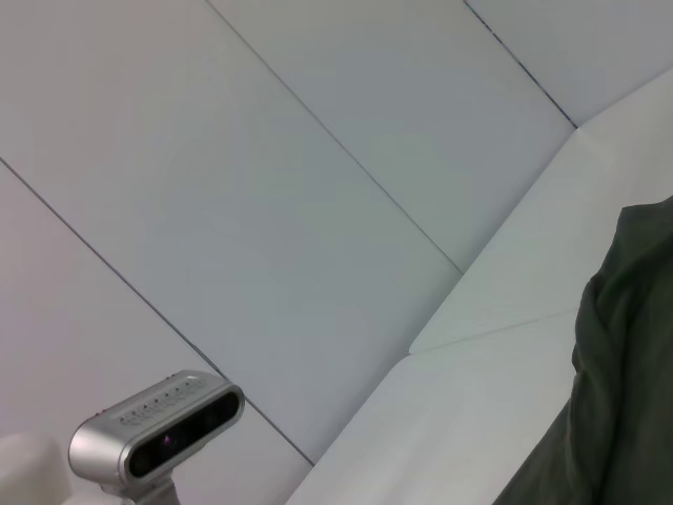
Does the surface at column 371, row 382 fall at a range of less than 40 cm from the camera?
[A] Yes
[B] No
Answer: [B]
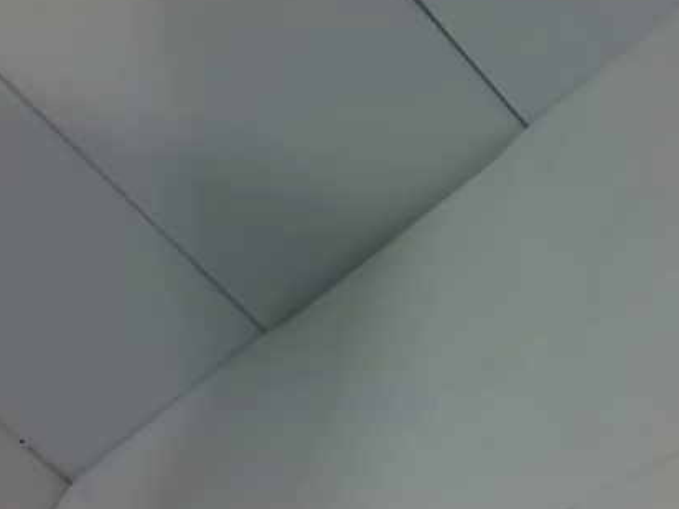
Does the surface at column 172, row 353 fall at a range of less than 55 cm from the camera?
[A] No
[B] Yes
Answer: [A]
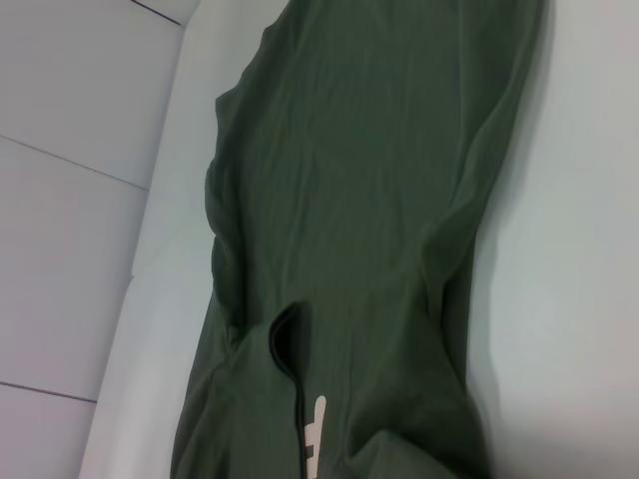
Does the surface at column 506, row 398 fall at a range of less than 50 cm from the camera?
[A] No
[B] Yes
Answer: [B]
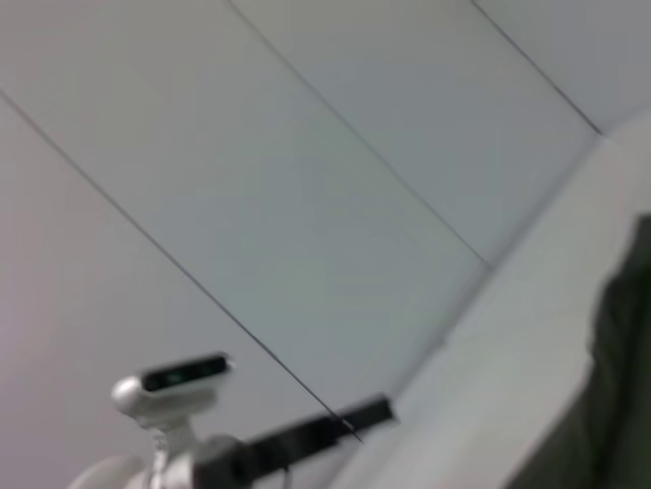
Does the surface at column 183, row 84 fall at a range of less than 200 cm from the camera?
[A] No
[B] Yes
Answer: [B]
